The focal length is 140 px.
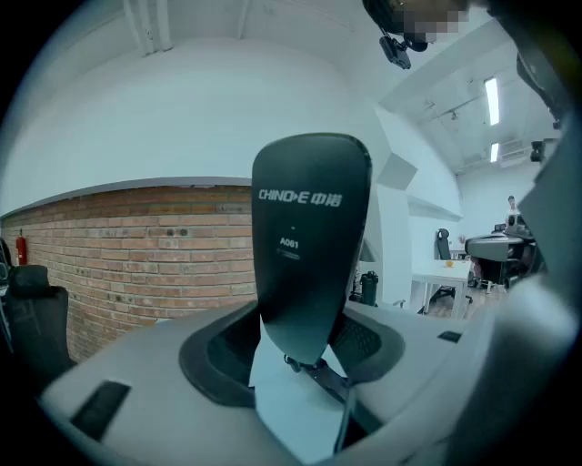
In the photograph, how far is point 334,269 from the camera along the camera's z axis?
6.3 centimetres

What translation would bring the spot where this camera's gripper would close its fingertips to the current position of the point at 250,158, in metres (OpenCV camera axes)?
(-0.192, -0.383, 0.454)

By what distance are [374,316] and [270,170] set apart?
0.101 m

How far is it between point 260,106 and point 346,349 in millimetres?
954

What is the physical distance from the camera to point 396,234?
2.658 ft

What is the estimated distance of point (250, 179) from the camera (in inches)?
22.78

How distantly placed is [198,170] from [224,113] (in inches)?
13.76

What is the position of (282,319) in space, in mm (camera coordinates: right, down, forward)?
(-7, 65, 92)

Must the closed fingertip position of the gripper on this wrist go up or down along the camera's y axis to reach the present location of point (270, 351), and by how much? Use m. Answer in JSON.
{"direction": "down", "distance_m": 0.369}

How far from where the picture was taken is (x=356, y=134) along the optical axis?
819 millimetres

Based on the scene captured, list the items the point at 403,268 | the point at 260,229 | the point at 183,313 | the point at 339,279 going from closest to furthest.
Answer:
the point at 339,279
the point at 260,229
the point at 183,313
the point at 403,268

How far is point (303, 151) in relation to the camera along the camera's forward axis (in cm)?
5.9

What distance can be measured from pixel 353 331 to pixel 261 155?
11.6 cm

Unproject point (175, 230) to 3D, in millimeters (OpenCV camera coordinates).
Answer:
(-559, -5, 551)

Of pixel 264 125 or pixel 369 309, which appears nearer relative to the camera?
pixel 369 309

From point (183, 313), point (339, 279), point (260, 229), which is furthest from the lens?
point (183, 313)

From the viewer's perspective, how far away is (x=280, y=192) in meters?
0.070

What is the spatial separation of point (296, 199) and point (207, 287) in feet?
2.373

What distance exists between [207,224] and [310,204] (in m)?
0.687

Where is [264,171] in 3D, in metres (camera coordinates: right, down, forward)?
(-0.015, -0.034, 0.073)

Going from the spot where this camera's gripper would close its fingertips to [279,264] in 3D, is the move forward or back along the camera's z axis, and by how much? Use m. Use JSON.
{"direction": "back", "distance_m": 0.030}

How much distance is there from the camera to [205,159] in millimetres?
498

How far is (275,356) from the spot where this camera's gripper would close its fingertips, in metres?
0.453

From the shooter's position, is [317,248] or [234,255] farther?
[234,255]

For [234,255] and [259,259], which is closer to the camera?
[259,259]

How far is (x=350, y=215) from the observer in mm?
54

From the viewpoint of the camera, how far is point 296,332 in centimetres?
8.8
